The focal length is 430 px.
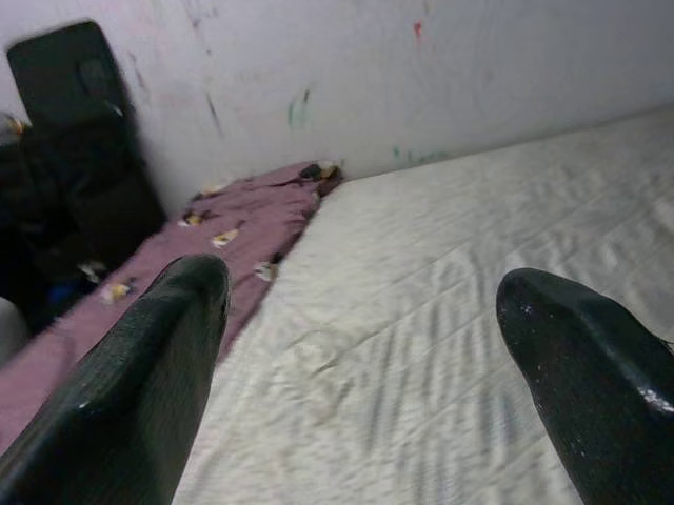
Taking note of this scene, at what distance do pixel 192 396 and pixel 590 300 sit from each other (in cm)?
7.6

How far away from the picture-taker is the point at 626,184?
2.781 feet

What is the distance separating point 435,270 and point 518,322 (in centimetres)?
72.0

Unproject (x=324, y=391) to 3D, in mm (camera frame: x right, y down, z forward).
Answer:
(-23, 203, 621)

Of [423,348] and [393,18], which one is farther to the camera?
[393,18]

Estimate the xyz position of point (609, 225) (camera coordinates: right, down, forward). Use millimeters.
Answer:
(475, -48, 752)

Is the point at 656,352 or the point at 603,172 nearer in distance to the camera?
the point at 656,352

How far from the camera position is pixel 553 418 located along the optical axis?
0.082 m

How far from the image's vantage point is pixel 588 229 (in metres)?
0.763

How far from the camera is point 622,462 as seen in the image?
2.52 inches

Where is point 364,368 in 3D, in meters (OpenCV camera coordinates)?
(0.036, 0.173, 0.635)

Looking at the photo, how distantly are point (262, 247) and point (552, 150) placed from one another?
78.6 cm

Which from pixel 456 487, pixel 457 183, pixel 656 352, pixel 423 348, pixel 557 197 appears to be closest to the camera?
pixel 656 352

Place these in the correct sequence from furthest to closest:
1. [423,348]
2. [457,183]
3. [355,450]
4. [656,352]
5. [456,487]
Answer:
[457,183], [423,348], [355,450], [456,487], [656,352]

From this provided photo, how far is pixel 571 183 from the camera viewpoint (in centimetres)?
92.1

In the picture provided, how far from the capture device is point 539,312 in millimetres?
85

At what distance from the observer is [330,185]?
1389 mm

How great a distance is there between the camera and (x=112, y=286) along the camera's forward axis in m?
1.220

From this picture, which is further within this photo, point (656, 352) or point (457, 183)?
point (457, 183)

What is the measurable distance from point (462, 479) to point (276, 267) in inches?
26.29

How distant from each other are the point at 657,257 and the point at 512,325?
2.310ft

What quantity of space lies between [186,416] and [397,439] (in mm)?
484

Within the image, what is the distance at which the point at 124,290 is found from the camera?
3.809 feet
